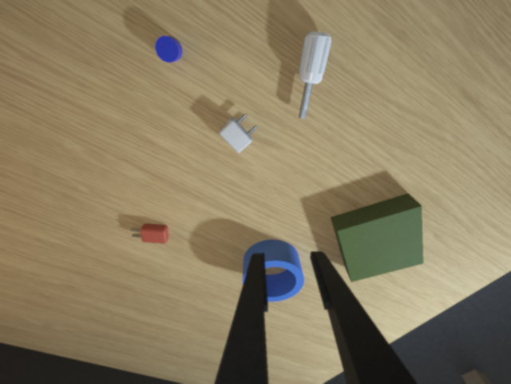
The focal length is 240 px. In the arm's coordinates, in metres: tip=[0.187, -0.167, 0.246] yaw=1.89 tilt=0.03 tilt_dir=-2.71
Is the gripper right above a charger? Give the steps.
Charger: at (236, 134)
Going straight down, the gripper lands at: (265, 132)
Gap right in the picture ≈ -0.036 m
Gap up in the picture ≈ 0.006 m
Picture right, in the arm's axes = (cos(yaw), sin(yaw)) = (cos(1.89), sin(1.89)) = (-0.314, 0.949)
Picture up, in the arm's axes = (-sin(yaw), cos(yaw)) = (-0.949, -0.314)
Move = gap right × picture right + gap up × picture up = -0.036 × (-0.314, 0.949) + 0.006 × (-0.949, -0.314) = (0.006, -0.036) m
New position = tip + move = (0.187, -0.167) + (0.006, -0.036) = (0.193, -0.203) m
Length of the move = √(0.006² + (-0.036)²) = 0.036 m
Lined up (within 0.02 m)? 0.036 ≥ 0.02, so no
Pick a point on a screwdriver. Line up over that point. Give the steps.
Screwdriver: at (312, 64)
Going straight down, the gripper lands at: (265, 132)
Gap right in the picture ≈ 0.047 m
Gap up in the picture ≈ 0.079 m
Picture right, in the arm's axes = (cos(yaw), sin(yaw)) = (cos(1.89), sin(1.89)) = (-0.314, 0.949)
Picture up, in the arm's axes = (-sin(yaw), cos(yaw)) = (-0.949, -0.314)
Move = gap right × picture right + gap up × picture up = 0.047 × (-0.314, 0.949) + 0.079 × (-0.949, -0.314) = (-0.090, 0.020) m
New position = tip + move = (0.187, -0.167) + (-0.090, 0.020) = (0.097, -0.147) m
Length of the move = √((-0.090)² + 0.020²) = 0.092 m
Lined up to begin with (within 0.02 m)? 0.092 ≥ 0.02, so no
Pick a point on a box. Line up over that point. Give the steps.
Box: at (380, 237)
Going straight down, the gripper lands at: (265, 132)
Gap right in the picture ≈ 0.174 m
Gap up in the picture ≈ -0.156 m
Picture right, in the arm's axes = (cos(yaw), sin(yaw)) = (cos(1.89), sin(1.89)) = (-0.314, 0.949)
Picture up, in the arm's axes = (-sin(yaw), cos(yaw)) = (-0.949, -0.314)
Move = gap right × picture right + gap up × picture up = 0.174 × (-0.314, 0.949) + (-0.156) × (-0.949, -0.314) = (0.093, 0.214) m
New position = tip + move = (0.187, -0.167) + (0.093, 0.214) = (0.280, 0.047) m
Length of the move = √(0.093² + 0.214²) = 0.233 m
Lined up to begin with (within 0.02 m)? 0.233 ≥ 0.02, so no
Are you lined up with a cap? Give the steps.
Cap: at (168, 49)
Going straight down, the gripper lands at: (265, 132)
Gap right in the picture ≈ -0.101 m
Gap up in the picture ≈ 0.096 m
Picture right, in the arm's axes = (cos(yaw), sin(yaw)) = (cos(1.89), sin(1.89)) = (-0.314, 0.949)
Picture up, in the arm's axes = (-sin(yaw), cos(yaw)) = (-0.949, -0.314)
Move = gap right × picture right + gap up × picture up = -0.101 × (-0.314, 0.949) + 0.096 × (-0.949, -0.314) = (-0.059, -0.126) m
New position = tip + move = (0.187, -0.167) + (-0.059, -0.126) = (0.128, -0.293) m
Length of the move = √((-0.059)² + (-0.126)²) = 0.139 m
Lined up (within 0.02 m)? 0.139 ≥ 0.02, so no
